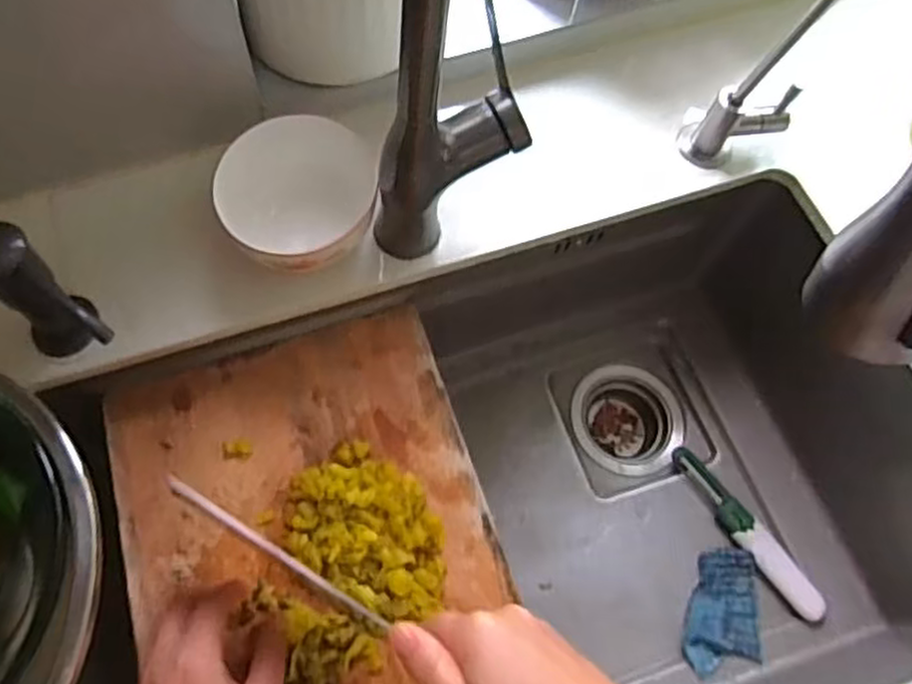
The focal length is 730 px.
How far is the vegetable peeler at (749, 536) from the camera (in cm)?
63.5
